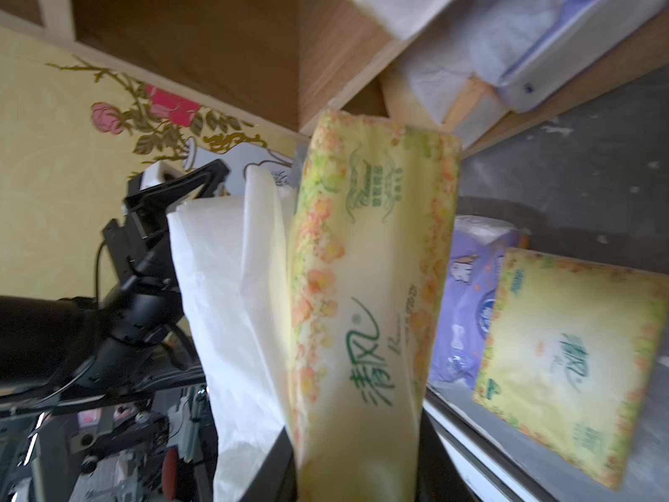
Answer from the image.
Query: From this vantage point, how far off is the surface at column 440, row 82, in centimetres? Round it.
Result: Approximately 25 centimetres.
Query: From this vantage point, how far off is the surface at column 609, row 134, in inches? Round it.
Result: About 8 inches.
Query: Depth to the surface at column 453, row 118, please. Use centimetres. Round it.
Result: About 24 centimetres.
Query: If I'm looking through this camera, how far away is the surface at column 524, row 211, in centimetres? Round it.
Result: Estimated at 25 centimetres.
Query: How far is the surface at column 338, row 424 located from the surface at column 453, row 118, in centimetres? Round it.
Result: ~25 centimetres
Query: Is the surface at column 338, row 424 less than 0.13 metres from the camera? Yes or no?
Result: yes
